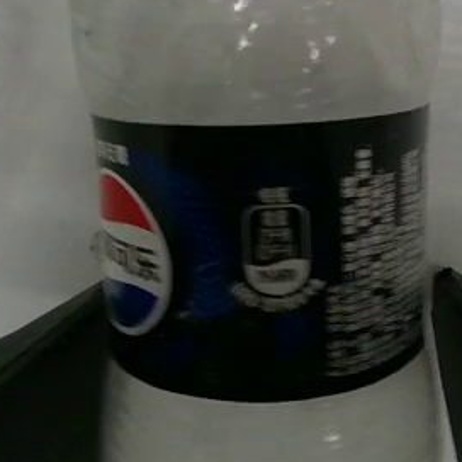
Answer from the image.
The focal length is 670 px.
Tell me how wide the dark label is. Roughly is fine. Write numbers in words. -> Six centimetres
Estimate the camera's range to the dark label. Roughly is fine. Write numbers in words. -> Ten centimetres
